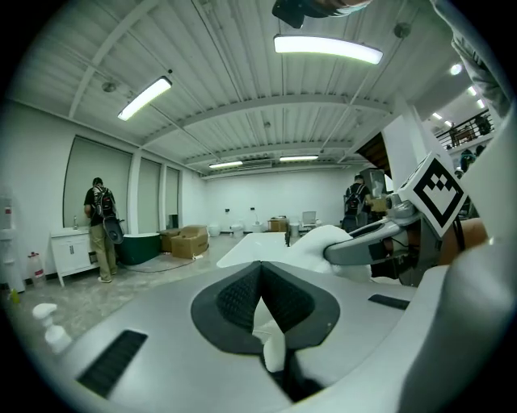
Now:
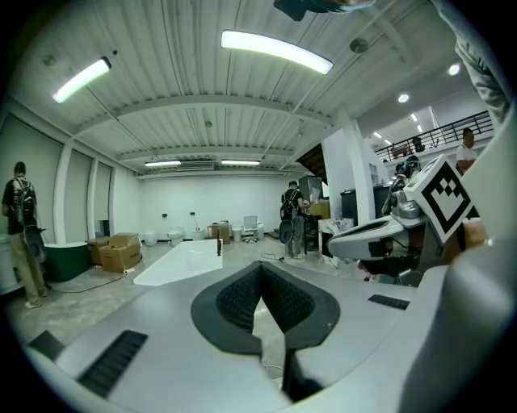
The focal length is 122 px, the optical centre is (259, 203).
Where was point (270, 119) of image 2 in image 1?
[326, 113]
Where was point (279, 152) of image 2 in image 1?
[338, 145]
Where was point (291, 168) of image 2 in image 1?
[350, 161]
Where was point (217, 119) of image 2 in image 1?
[275, 119]
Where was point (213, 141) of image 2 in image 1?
[272, 140]
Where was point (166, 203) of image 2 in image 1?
[228, 199]
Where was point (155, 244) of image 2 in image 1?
[218, 235]
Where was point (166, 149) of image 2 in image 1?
[227, 151]
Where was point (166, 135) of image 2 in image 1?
[228, 138]
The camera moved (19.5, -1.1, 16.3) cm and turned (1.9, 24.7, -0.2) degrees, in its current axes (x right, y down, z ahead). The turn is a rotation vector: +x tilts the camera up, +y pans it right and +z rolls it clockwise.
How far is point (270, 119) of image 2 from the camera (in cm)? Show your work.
In image 1: (326, 113)
Lens distortion: too large to triangulate
Estimated depth ≈ 229.6 cm
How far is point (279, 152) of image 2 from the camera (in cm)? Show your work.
In image 1: (338, 145)
Lens distortion: too large to triangulate
Estimated depth ≈ 367.3 cm
